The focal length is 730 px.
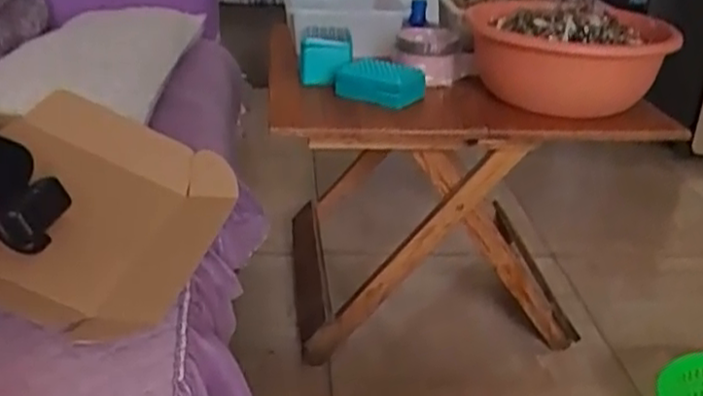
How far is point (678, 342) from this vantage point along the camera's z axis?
5.173 ft

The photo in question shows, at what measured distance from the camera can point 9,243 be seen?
82.2 centimetres

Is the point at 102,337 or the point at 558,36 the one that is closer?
the point at 102,337

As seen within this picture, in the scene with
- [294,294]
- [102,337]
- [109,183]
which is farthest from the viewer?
[294,294]

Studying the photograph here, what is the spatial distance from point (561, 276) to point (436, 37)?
779 mm

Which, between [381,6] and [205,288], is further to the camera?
[381,6]

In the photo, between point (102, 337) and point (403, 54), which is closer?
point (102, 337)

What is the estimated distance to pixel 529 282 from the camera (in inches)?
51.86

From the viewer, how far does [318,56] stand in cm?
115.4

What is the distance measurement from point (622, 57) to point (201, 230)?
654 mm

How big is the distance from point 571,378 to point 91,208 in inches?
35.61

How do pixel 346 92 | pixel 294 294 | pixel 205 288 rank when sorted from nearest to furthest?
pixel 205 288
pixel 346 92
pixel 294 294

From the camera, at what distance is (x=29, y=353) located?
2.392ft

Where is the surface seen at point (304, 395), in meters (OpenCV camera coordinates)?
(-0.086, 0.365, 1.351)

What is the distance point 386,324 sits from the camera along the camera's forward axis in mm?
1553

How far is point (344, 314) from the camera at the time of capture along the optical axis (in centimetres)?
133.0

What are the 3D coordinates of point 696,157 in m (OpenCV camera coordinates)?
(1.005, -0.119, 2.104)

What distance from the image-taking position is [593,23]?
106.6 cm

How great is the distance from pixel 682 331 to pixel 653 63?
790 millimetres

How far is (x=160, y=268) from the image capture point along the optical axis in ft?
3.667

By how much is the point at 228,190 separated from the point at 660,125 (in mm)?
657

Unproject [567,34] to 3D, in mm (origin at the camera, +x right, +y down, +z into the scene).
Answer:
(314, -238, 1057)

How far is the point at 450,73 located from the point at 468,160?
6.00 inches
